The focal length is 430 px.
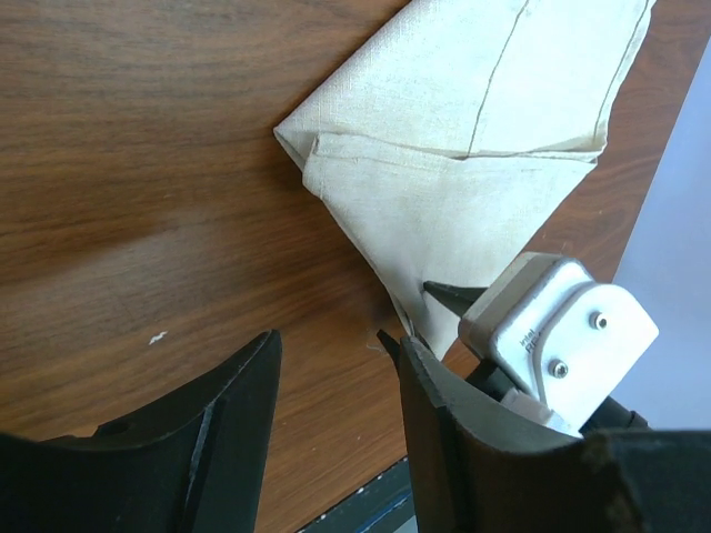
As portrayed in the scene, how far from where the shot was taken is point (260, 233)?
0.698ft

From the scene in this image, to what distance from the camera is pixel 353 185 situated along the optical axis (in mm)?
232

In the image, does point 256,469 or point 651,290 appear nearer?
point 256,469

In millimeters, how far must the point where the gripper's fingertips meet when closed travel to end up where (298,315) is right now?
108

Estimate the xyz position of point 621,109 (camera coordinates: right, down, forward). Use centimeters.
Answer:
(25.8, -16.0, 42.7)

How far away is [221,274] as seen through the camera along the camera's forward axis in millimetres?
208

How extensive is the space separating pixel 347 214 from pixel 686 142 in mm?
584

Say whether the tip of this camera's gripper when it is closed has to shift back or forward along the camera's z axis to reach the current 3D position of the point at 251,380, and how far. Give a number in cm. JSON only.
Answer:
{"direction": "back", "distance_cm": 4.2}

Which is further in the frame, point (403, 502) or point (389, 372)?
point (403, 502)

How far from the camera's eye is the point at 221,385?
0.312 ft

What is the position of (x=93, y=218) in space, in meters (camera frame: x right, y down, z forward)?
(-0.101, -0.020, 0.162)

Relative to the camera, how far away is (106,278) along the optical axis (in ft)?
0.570

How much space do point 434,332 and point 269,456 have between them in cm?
14.7

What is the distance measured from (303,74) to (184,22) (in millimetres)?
54

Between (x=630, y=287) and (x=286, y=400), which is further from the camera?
(x=630, y=287)

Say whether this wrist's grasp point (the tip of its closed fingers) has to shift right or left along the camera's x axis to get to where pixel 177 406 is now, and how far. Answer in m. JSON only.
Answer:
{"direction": "left", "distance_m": 0.028}

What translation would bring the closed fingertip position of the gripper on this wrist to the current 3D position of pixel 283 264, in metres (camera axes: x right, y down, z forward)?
(-0.034, -0.027, 0.082)

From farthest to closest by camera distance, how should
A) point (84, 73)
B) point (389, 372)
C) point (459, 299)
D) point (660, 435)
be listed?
point (389, 372), point (459, 299), point (84, 73), point (660, 435)

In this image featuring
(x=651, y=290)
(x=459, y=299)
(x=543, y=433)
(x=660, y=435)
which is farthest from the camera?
(x=651, y=290)

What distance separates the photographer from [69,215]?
0.513 feet

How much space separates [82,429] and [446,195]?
0.238 m

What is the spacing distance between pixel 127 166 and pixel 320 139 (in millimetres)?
83

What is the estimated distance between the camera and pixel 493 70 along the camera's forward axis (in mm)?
275

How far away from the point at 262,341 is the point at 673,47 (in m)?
0.542

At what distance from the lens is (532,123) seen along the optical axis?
1.081 ft

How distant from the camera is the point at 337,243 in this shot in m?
0.249

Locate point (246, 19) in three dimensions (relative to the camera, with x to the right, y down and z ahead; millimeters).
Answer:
(-46, -98, 168)
